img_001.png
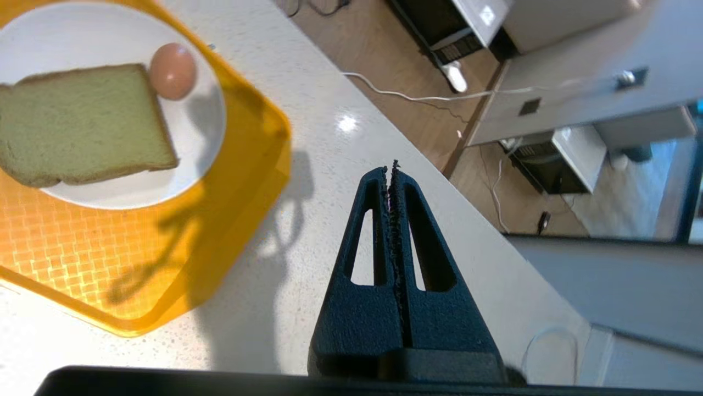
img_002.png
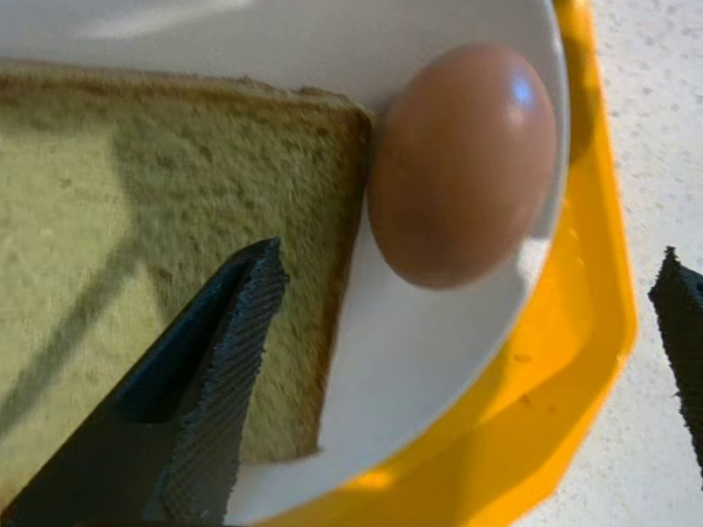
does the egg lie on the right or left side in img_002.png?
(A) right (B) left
(A)
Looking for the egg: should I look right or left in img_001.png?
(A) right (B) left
(B)
